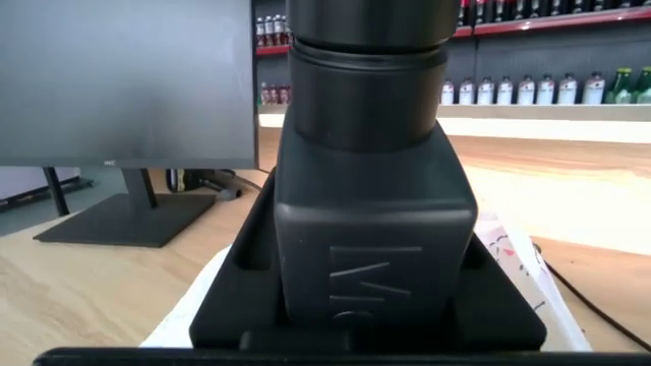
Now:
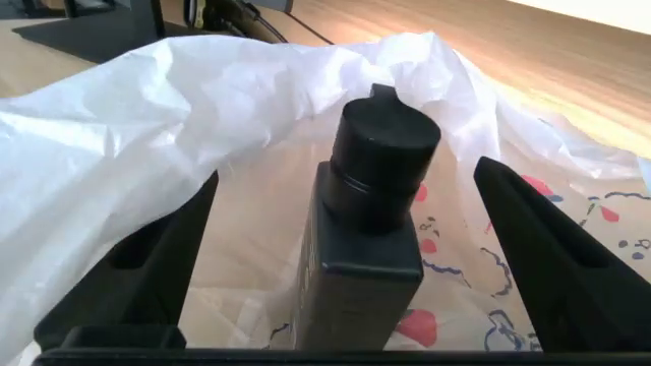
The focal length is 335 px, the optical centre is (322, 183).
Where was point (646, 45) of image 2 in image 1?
hidden
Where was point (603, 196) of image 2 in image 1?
[497, 240]
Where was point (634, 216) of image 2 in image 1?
[512, 247]
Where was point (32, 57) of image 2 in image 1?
[53, 255]
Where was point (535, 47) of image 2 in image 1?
hidden
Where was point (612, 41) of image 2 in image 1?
hidden
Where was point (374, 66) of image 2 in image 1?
hidden
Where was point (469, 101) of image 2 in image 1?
hidden
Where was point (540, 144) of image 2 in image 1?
hidden
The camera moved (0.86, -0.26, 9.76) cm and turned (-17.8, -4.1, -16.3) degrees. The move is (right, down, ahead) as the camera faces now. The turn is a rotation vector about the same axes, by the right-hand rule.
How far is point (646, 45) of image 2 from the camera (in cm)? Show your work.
Same point in image 1: hidden, so can't triangulate
Depth ~ 29.2 cm
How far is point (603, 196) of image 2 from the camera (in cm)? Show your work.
Same point in image 1: (497, 240)
Lens distortion: small
Corrected for the turn = (497, 240) rotated by (17.8, 4.1, 16.3) degrees = (514, 188)
Disparity in x = 514 - 603 = -89 px
Pixels from centre = 514 - 322 = 192 px
Depth = (focal length * move right - pixels from centre * move ahead) / disparity = (335 * 0.86 - 192 * 9.76) / (-89) = (288.1 - 1873.92) / (-89) = -1585.82 / (-89) = 17.8 cm
